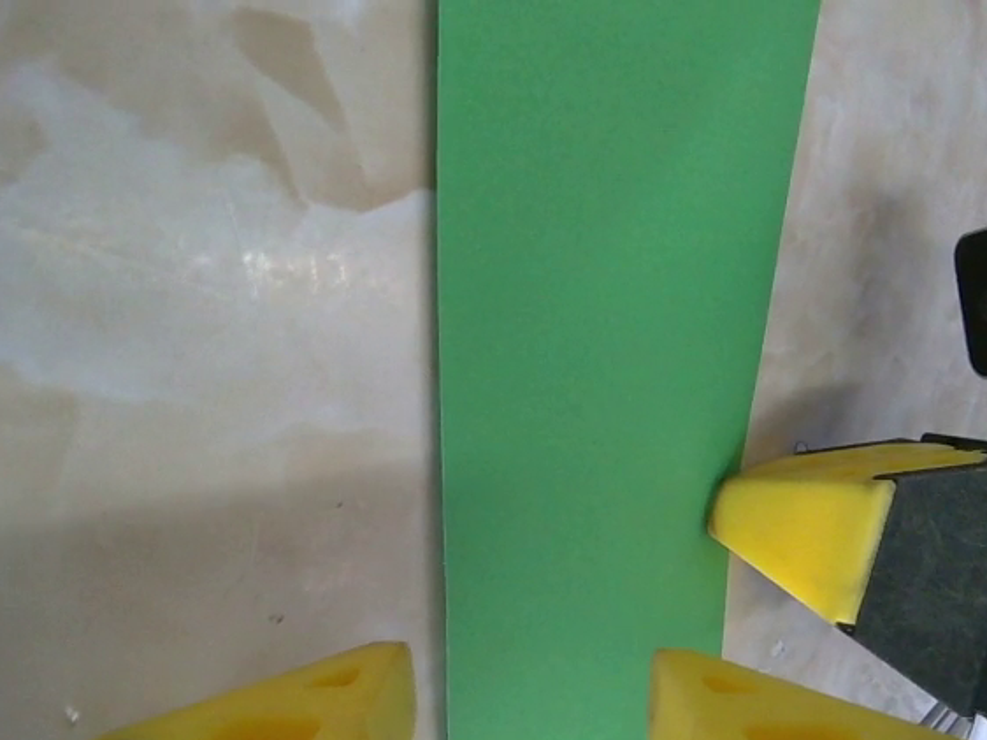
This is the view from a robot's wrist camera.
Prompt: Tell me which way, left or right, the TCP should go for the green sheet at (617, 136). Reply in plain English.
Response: Right.

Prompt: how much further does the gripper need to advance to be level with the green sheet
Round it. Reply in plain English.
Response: 6 centimetres more.

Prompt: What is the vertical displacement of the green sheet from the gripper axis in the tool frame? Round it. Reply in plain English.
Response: A correction of 6 centimetres up.

